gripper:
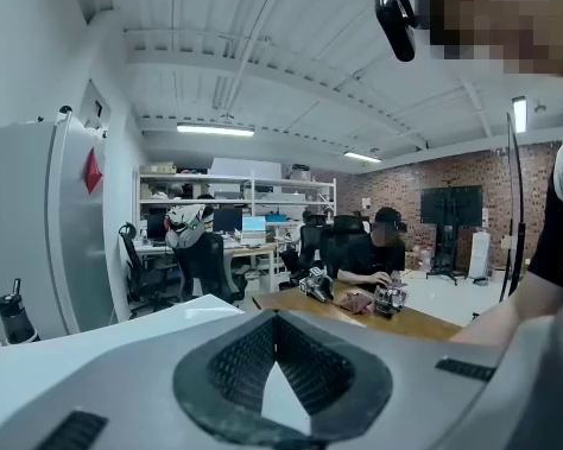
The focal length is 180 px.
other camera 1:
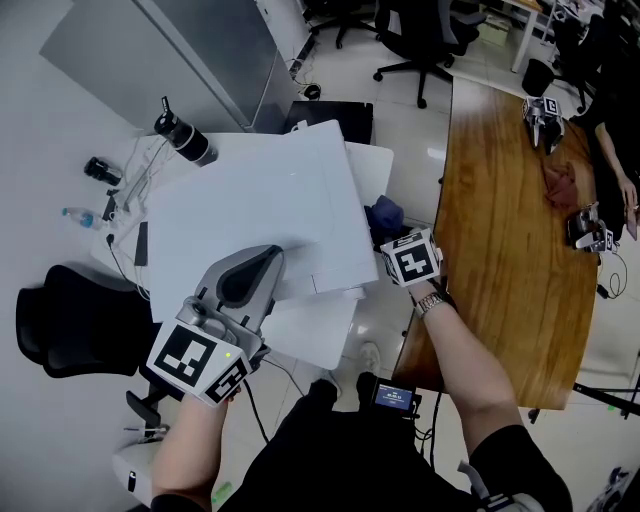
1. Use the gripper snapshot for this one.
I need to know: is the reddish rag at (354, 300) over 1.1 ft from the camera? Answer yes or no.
Yes.
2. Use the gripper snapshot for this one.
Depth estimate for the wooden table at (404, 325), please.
2.0 ft.
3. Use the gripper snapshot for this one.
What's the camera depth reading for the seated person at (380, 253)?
4.1 ft.
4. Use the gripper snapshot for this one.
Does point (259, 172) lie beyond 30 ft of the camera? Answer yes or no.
No.
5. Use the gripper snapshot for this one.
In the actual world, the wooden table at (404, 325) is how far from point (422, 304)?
6.8 ft.
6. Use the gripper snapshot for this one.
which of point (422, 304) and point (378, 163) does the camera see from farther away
Point (378, 163).
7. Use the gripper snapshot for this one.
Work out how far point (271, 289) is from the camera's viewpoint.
7.9 ft.
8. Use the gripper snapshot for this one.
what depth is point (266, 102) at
8.1 ft.
